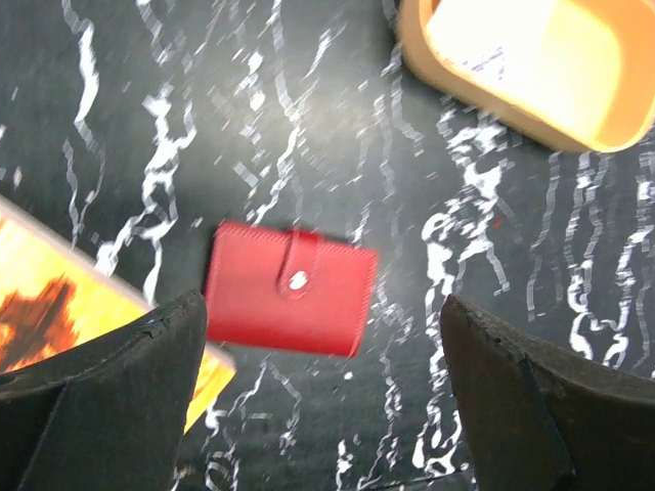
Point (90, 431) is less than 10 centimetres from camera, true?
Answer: Yes
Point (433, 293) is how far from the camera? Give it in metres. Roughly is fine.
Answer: ~0.33 metres
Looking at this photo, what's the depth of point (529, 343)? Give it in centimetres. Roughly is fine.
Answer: ~10 centimetres
